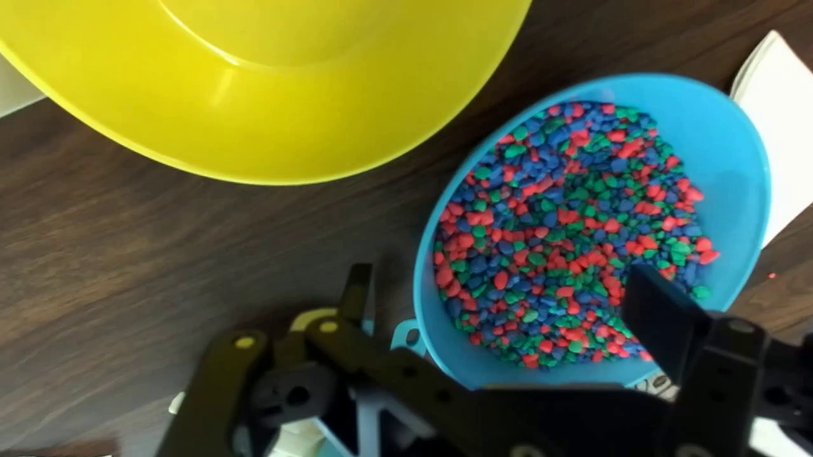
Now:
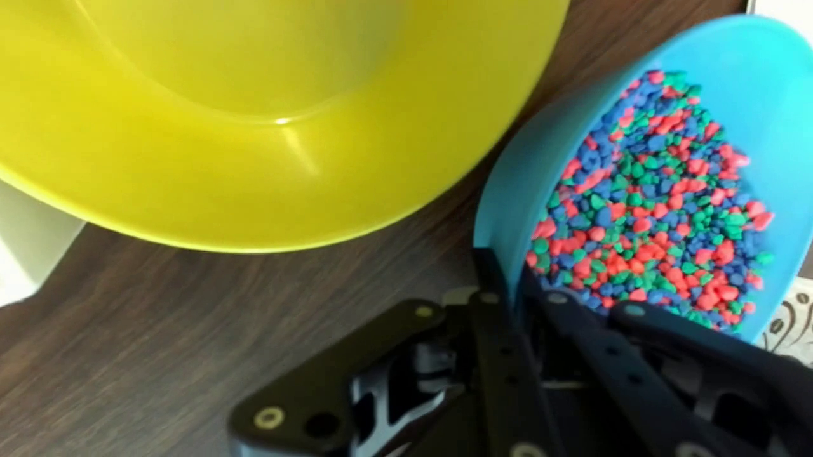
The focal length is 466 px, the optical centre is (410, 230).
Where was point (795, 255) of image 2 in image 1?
hidden
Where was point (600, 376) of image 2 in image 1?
on the gripper
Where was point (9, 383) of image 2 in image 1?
out of view
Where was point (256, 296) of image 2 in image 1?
[195, 198]
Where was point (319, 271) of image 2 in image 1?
[256, 195]
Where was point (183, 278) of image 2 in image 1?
[135, 162]
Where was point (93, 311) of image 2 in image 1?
[55, 165]
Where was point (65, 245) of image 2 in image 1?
[26, 100]
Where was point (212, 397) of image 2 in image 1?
[140, 270]
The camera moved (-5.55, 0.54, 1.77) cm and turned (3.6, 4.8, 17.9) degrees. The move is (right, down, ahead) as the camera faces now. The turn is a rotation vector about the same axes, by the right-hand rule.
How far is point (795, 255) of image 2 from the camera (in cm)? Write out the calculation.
In image 1: hidden, so can't triangulate
Depth by eye ≈ 23.1 cm
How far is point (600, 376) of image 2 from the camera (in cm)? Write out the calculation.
In image 1: it moves with the camera, so can't triangulate
Depth by eye ≈ 8.9 cm
